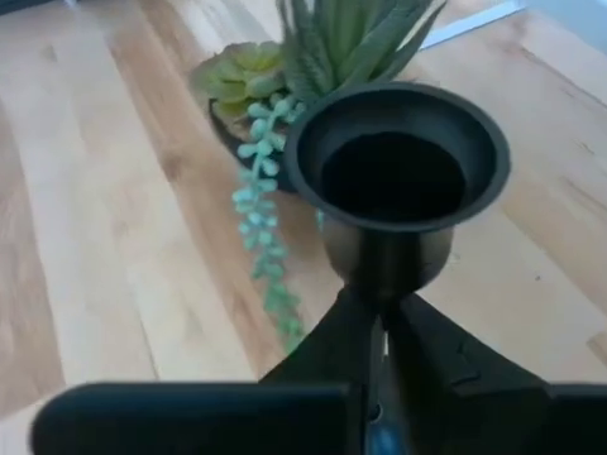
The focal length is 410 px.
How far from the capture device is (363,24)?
0.19 metres

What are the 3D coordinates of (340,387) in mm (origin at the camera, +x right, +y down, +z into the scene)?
(3, 14, 36)

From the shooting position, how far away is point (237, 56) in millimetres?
232

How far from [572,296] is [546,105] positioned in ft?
0.50

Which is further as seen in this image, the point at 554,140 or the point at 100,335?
the point at 554,140

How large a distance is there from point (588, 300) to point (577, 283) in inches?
0.41

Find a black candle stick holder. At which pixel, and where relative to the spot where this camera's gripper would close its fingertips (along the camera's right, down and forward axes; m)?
[396,164], offset (0.002, -0.034, -0.012)

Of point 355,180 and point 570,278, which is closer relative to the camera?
point 355,180

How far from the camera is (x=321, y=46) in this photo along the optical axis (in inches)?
7.68

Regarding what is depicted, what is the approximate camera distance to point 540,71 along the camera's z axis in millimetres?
309

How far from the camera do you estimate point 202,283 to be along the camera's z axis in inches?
9.52

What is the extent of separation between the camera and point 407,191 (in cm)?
9.6

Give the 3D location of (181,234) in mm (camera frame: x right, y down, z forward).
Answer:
(-75, 4, 263)

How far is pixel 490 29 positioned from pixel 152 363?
14.25 inches

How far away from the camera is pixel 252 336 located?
22.1 centimetres

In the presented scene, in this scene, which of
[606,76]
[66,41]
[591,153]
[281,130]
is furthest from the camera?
[66,41]

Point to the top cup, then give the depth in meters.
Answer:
[385,273], 0.081 meters

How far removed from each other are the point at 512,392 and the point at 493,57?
0.35m

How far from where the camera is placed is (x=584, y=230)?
9.13 inches
